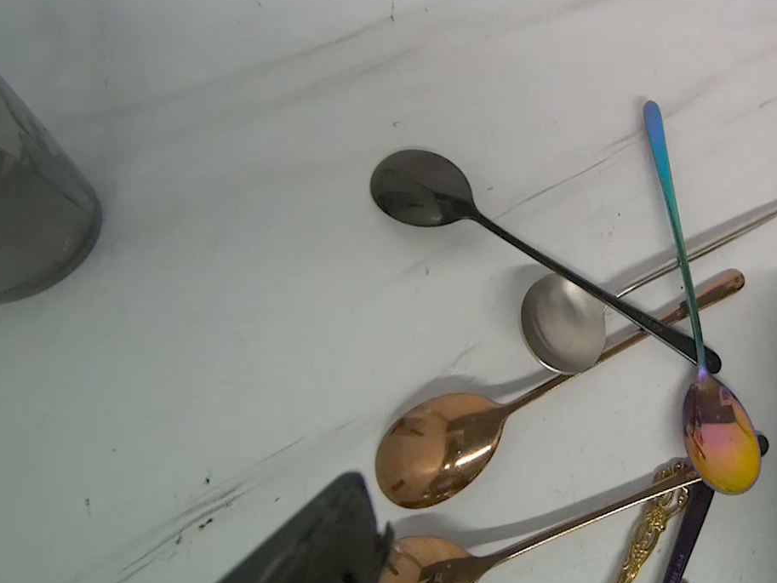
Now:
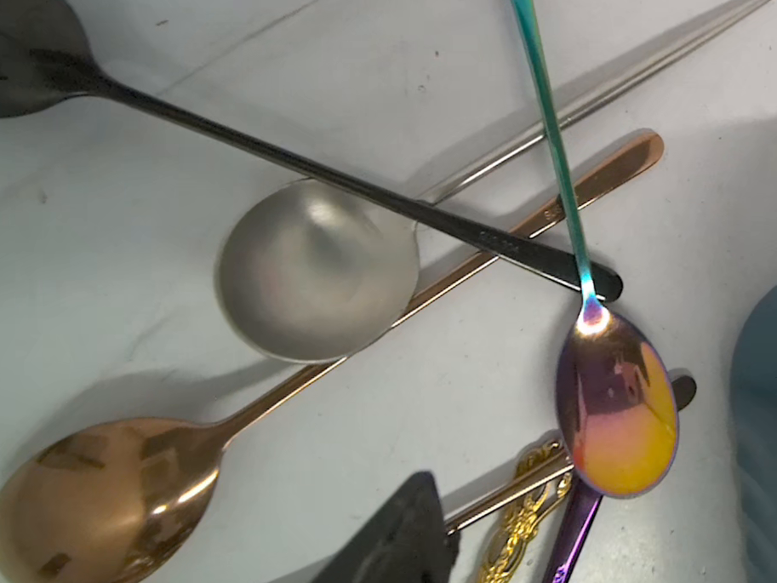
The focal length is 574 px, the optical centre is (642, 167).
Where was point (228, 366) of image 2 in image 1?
[500, 380]
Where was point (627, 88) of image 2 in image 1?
[722, 243]
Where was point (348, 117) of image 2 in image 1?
[572, 244]
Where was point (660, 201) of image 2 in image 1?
[743, 315]
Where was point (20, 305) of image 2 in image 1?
[411, 327]
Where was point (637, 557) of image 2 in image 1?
[729, 568]
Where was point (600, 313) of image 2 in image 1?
[709, 378]
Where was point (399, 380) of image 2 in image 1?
[589, 406]
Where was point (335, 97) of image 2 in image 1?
[567, 233]
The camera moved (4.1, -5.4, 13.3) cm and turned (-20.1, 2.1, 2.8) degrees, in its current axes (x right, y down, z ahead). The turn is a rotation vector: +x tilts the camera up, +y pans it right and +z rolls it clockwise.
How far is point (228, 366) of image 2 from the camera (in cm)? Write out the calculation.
Same point in image 1: (500, 380)
Lens distortion: small, but non-square pixels can throw off triangulation
Depth ≈ 16.3 cm
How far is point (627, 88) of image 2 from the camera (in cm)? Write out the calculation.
Same point in image 1: (722, 243)
Lens distortion: small
Without the rotation = (722, 243) rotated by (20.1, -2.1, -2.8) degrees = (700, 36)
Parallax in x = 700 - 627 = 73 px
Pixels from centre = 700 - 642 = 58 px
Depth = (focal length · move right - pixels from centre · move ahead) / parallax = (574 · 4.1 - 58 · 13.3) / 73 = (2353.4 - 771.4) / 73 = 1582 / 73 = 21.7 cm
